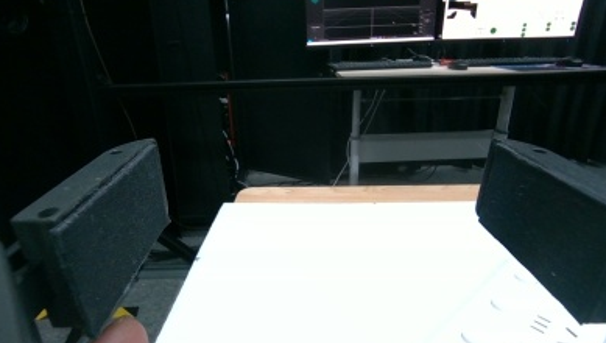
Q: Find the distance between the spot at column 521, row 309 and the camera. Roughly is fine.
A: 24 centimeters
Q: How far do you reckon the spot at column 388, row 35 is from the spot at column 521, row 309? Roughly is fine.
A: 167 centimeters
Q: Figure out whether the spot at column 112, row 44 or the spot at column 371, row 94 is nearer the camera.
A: The spot at column 112, row 44
